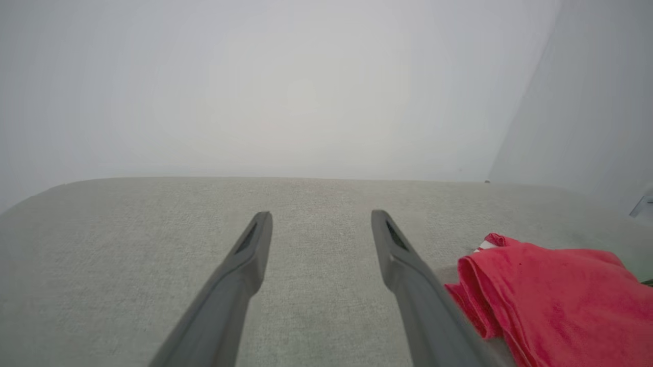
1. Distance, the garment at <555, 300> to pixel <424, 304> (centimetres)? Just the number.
21.6
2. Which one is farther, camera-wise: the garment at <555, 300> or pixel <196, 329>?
garment at <555, 300>
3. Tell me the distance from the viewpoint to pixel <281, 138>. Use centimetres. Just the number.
57.1
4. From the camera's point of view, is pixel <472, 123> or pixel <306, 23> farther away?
pixel <472, 123>
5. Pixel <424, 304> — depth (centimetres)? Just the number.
6.6
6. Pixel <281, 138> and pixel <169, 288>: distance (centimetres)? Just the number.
40.1
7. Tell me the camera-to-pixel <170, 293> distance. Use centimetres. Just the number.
21.2
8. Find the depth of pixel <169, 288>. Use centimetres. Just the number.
21.7
